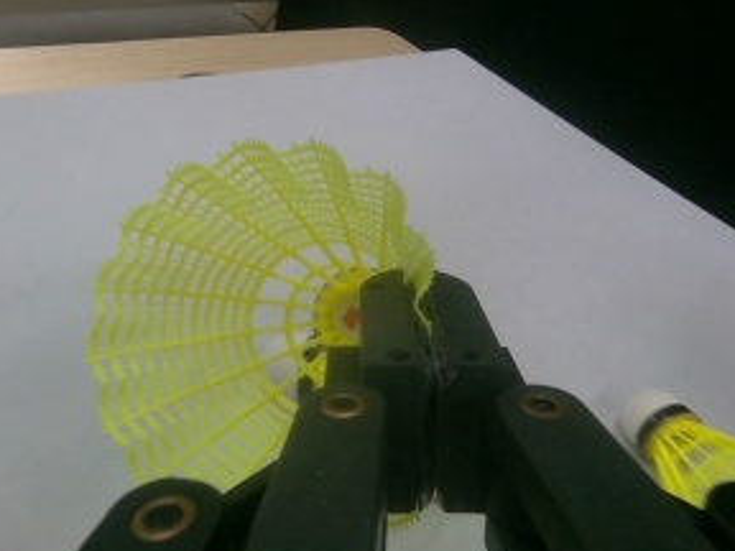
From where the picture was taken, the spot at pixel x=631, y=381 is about 26.9 cm away.
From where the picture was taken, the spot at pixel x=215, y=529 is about 5.6 cm away.
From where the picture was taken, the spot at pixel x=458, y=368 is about 7.9 cm away.
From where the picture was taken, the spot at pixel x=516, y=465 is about 6.6 cm away.
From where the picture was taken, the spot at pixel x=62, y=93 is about 32.6 cm away.
